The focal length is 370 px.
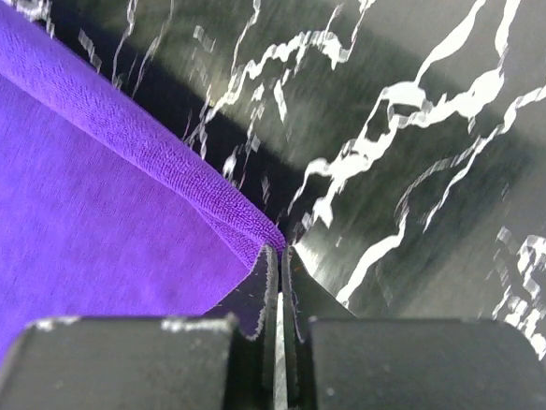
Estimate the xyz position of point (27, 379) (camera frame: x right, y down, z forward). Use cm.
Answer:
(-2.1, 1.5, 3.1)

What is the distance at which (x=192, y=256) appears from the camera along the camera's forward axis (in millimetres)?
210

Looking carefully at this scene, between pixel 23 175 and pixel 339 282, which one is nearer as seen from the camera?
pixel 339 282

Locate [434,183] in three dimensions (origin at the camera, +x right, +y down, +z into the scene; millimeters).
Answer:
(82, -11, 182)

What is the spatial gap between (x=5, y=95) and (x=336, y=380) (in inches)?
10.04

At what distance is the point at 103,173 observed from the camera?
0.700 ft

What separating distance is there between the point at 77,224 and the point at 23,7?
0.416ft

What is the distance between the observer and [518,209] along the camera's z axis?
17.6cm

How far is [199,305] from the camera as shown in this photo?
0.716 ft

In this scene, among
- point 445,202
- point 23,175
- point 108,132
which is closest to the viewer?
point 108,132

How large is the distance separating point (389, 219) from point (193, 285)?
11.7 centimetres

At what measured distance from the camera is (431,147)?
17.9cm

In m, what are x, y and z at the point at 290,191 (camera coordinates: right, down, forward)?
(0.010, -0.007, 0.199)

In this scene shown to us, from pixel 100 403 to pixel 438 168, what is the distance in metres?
0.182

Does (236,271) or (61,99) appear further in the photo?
(236,271)

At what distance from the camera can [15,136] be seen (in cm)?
22.0

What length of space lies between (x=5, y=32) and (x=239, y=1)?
0.104 metres

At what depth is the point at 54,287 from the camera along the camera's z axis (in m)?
0.238

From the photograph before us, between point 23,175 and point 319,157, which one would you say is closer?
point 319,157

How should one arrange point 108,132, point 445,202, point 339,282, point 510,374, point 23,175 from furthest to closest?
point 23,175 > point 339,282 > point 445,202 > point 108,132 > point 510,374

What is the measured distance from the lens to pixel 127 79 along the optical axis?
0.679ft

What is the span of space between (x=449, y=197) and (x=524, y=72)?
6.6 centimetres

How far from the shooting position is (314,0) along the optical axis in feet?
0.583
